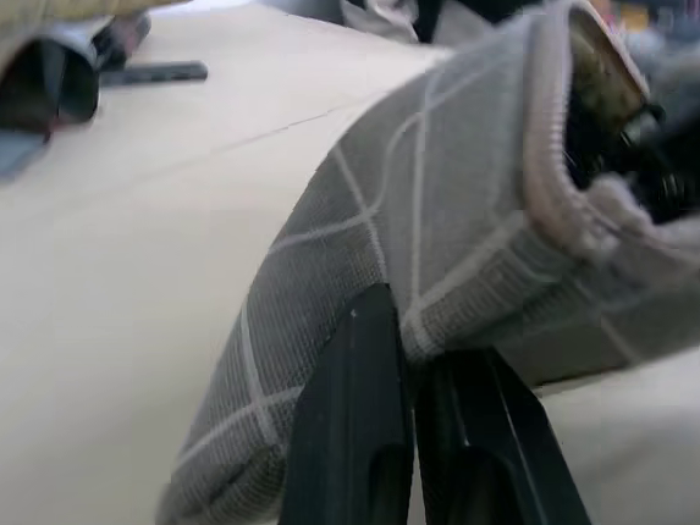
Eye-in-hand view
Pixel (87, 136) lies at roughly 32.7 cm from the camera.
The Euclidean distance from pixel (25, 42) to pixel (87, 136) measures 7.1 cm.
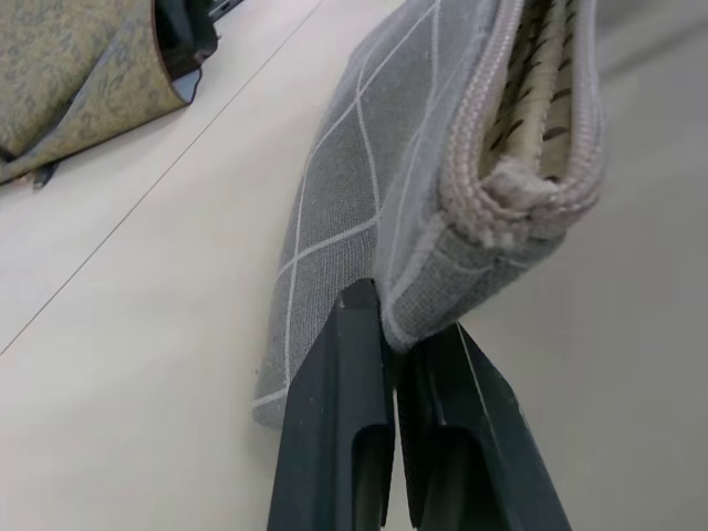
Pixel (304, 217) lies at roughly 14.5 cm from the camera.
The Euclidean distance from pixel (27, 196) to pixel (468, 95) measures 44.2 cm.
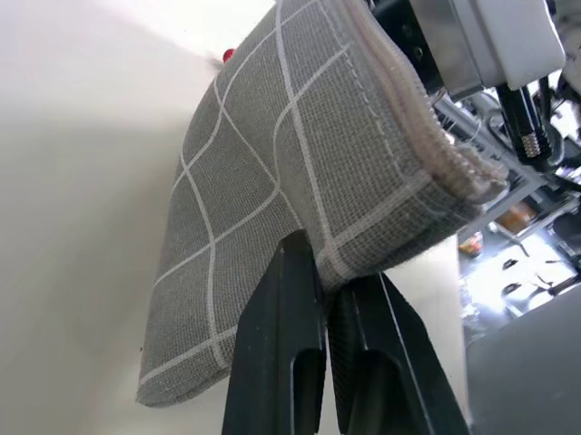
Pixel (186, 308) lies at roughly 11.6 cm from the camera.
The Euclidean distance from pixel (418, 352) to pixel (178, 44) measures 31.5 cm.
